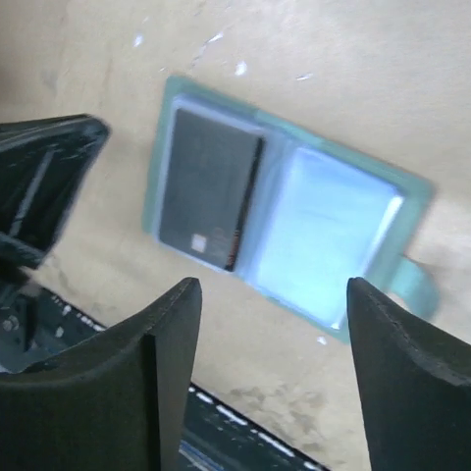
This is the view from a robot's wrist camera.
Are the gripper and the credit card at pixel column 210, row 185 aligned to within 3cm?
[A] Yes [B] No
[B]
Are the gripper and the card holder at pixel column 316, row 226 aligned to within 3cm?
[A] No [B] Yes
[A]
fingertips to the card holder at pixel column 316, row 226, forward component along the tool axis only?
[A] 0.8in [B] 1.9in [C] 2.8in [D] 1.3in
[C]
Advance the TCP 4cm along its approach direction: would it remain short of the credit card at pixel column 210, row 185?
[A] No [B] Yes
[B]
